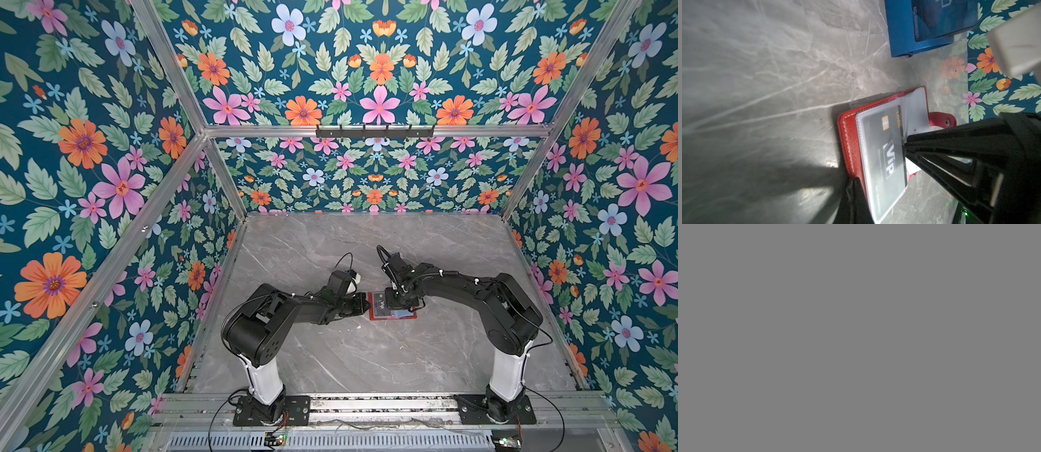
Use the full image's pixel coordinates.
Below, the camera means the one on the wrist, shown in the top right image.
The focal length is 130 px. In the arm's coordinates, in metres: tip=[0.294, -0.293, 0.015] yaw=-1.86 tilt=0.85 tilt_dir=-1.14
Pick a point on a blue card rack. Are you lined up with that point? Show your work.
Blue card rack: pixel (901, 29)
Going straight down, the gripper lands at: (851, 180)
Offset right in the image ~ 0.049 m
Offset up in the image ~ 0.129 m
Image right, in the arm's axes = (cos(yaw), sin(yaw)) = (cos(-1.86), sin(-1.86)) = (-0.285, -0.958)
Image up, in the arm's axes = (-sin(yaw), cos(yaw)) = (0.958, -0.285)
Move = offset right * image right + offset up * image up = 0.049 * (-0.285, -0.958) + 0.129 * (0.958, -0.285) = (0.110, -0.084) m
Goal = tip + move = (0.294, -0.293) + (0.110, -0.084) = (0.404, -0.377) m
Distance to move = sqrt(0.110**2 + (-0.084)**2) = 0.138 m
Lined up (within 0.02 m)? 0.138 >= 0.02, so no
